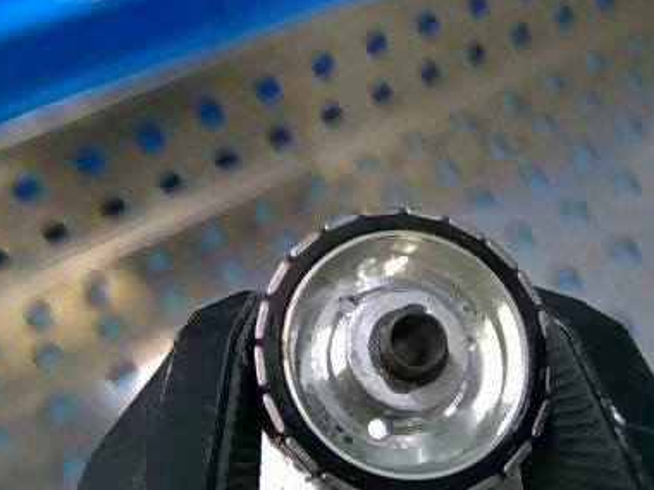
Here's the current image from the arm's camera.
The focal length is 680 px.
[request] How far is the metal roller located at [400, 355] from pixel [355, 398]?
[reply] 0.8cm
[request] Camera distance of the metal roller located at [400, 355]?
[a] 5.4cm
[b] 3.5cm
[c] 2.3cm
[d] 8.2cm
[reply] d
[request] Depth to pixel [463, 403], please.
[a] 3.8cm
[b] 18.1cm
[c] 1.7cm
[d] 8.2cm
[reply] d
[request] Distance of pixel [355, 398] from camera < 15cm?
[a] No
[b] Yes
[reply] b
[request] Find the distance between pixel [646, 413] and the camera.
[a] 12.2cm
[b] 2.1cm
[c] 6.8cm
[d] 3.7cm
[reply] c
[request] the depth at pixel [525, 375]?
[a] 8.3cm
[b] 14.7cm
[reply] a
[request] Please give distance of pixel [525, 375] from pixel [646, 413].
[reply] 1.7cm
[request] what is distance of pixel [481, 332] to the camera
[a] 14.7cm
[b] 5.0cm
[c] 8.5cm
[reply] c
